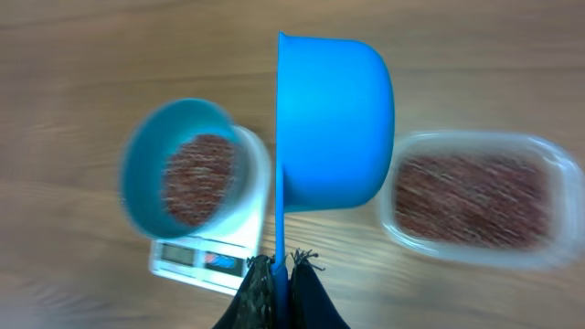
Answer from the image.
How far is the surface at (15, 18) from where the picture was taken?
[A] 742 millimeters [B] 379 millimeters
[A]
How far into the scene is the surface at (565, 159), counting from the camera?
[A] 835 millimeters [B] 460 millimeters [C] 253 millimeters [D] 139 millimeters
[C]
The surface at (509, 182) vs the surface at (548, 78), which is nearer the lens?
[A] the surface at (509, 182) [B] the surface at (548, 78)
[A]
